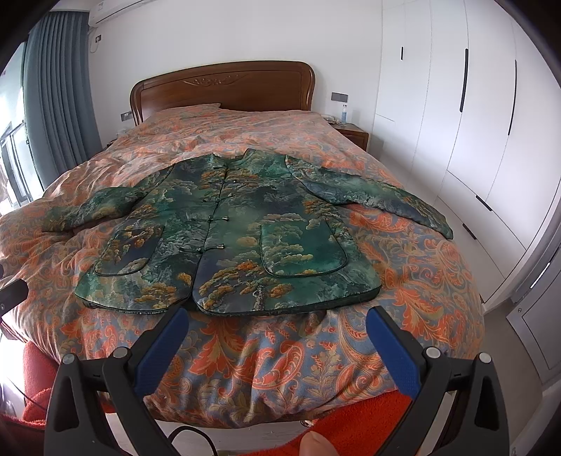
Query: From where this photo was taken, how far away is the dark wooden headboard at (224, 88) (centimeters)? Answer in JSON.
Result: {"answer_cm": 169.6}
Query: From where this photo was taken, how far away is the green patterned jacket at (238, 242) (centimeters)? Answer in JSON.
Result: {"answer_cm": 37.5}
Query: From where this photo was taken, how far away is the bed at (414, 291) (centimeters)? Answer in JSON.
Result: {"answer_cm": 29.3}
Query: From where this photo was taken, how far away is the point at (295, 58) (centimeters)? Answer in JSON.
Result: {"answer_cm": 158.4}
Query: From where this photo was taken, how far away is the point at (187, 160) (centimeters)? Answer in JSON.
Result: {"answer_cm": 66.1}
